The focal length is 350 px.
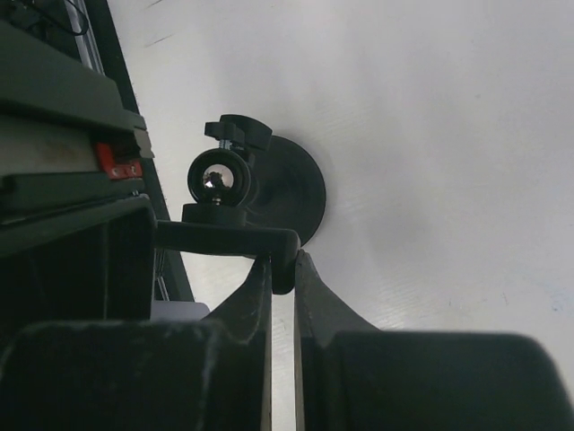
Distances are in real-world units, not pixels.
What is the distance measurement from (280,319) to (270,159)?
14.8cm

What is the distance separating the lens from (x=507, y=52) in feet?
0.959

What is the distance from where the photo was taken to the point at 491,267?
0.290 m

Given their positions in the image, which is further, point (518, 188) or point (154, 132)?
point (154, 132)

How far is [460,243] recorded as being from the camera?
0.296m

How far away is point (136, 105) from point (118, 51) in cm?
6.5

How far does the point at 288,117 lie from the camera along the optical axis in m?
0.330

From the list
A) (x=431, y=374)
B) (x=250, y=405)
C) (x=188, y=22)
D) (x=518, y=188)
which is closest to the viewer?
(x=431, y=374)

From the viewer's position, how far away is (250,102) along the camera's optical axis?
33.9 centimetres

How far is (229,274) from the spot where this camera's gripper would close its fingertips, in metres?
0.201

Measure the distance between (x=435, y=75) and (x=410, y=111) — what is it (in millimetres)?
37

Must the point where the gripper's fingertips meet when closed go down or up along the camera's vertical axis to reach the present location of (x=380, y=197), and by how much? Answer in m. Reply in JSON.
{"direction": "up", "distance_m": 0.037}

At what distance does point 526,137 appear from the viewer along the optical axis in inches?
11.31

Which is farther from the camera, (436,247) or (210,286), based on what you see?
(210,286)

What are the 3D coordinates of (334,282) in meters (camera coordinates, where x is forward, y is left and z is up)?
(0.317, -0.042, -0.056)

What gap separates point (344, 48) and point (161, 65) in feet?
0.616

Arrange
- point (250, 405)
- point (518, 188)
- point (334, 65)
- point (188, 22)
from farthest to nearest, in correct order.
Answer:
point (188, 22), point (334, 65), point (518, 188), point (250, 405)

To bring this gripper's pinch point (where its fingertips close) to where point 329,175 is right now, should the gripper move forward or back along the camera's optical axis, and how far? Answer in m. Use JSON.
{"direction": "forward", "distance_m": 0.171}

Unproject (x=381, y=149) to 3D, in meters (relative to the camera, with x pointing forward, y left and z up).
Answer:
(0.311, -0.083, 0.063)

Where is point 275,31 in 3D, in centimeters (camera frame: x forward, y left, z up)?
(33.5, 1.2, 18.1)

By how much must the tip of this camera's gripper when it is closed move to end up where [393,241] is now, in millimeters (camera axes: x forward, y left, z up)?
(158, -94, -1)

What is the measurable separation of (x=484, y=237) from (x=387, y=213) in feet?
0.270

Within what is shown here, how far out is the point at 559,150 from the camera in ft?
0.925

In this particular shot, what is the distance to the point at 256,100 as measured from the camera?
33.8 centimetres

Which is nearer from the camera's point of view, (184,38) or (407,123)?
(407,123)

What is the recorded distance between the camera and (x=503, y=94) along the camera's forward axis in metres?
0.292

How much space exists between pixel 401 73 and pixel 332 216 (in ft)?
0.465
